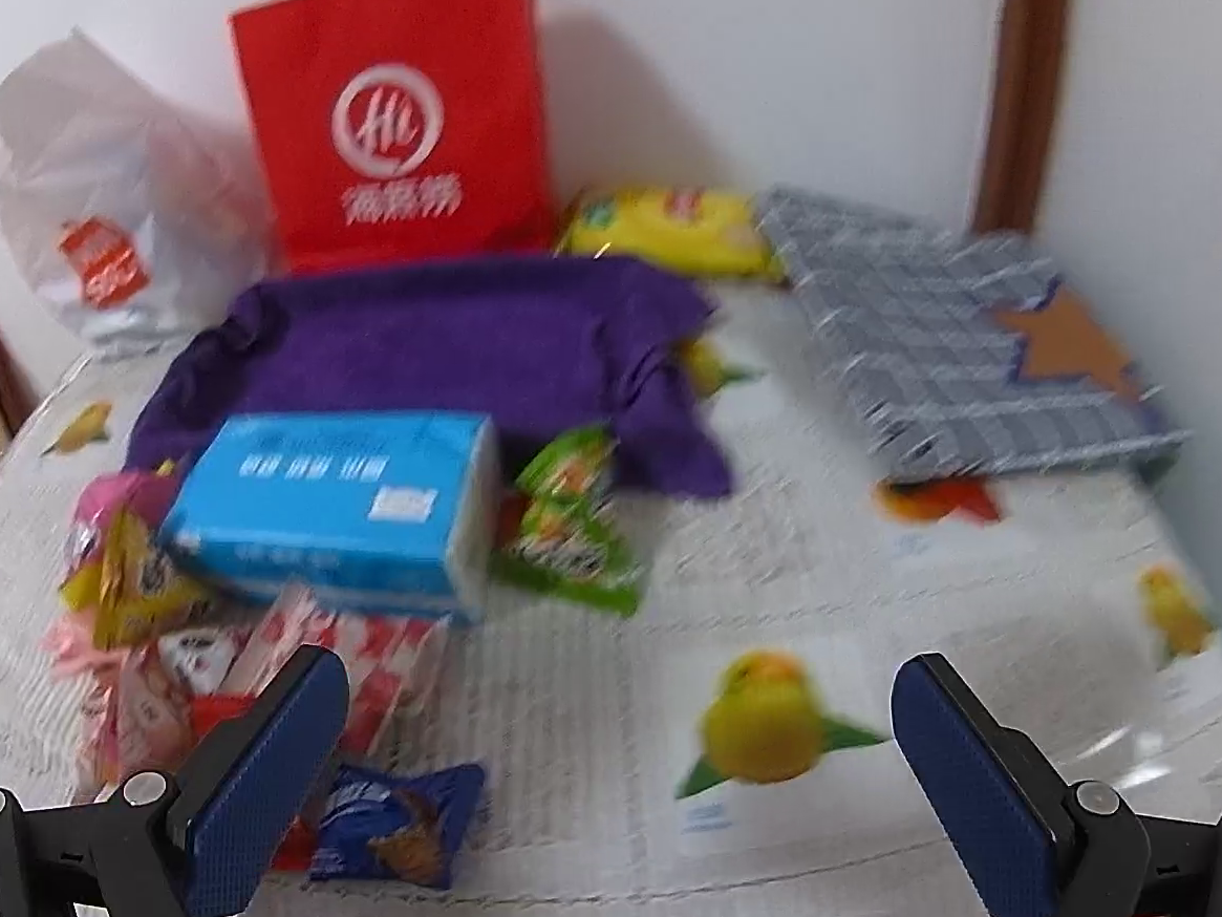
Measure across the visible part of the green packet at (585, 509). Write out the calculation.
True size ≈ 8.1 cm
Endpoints: (562, 599), (606, 430)
Size in pixels = √((606 − 562)² + (599 − 430)²) = 175 px
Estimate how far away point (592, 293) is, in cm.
46.7
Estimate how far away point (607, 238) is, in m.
0.481
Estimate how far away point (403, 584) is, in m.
0.255
